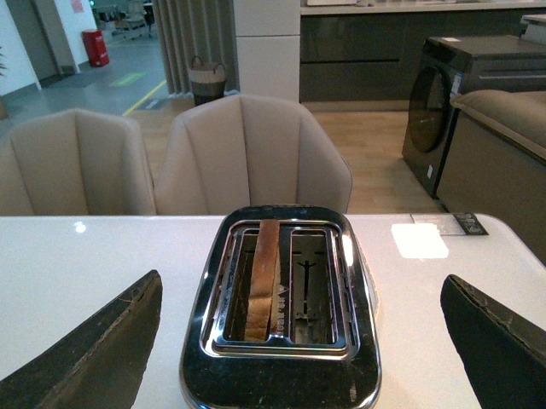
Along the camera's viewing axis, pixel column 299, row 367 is 24 cm out.
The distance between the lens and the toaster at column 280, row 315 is 27 cm.
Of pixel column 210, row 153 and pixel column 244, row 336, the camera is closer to pixel column 244, row 336.
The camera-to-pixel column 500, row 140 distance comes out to 145 cm.
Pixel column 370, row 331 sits 26 cm from the camera.
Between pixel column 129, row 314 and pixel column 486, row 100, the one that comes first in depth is pixel column 129, row 314.
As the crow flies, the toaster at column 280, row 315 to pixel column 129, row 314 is 21 cm.
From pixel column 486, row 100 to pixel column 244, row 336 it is 170 cm.
